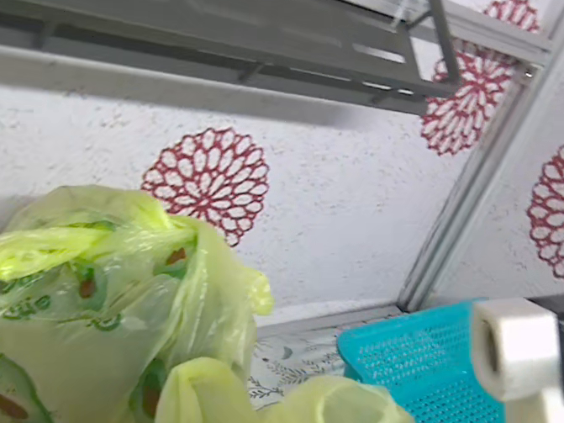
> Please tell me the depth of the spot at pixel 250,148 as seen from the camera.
About 596 millimeters from the camera.
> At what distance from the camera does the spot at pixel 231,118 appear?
The spot at pixel 231,118 sits about 564 millimeters away.
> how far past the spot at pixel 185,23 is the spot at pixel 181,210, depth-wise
Depth difference is 218 millimeters.
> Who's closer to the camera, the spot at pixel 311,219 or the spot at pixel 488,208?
The spot at pixel 311,219, by the look of it.
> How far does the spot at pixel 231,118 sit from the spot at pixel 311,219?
Just about 194 millimeters.
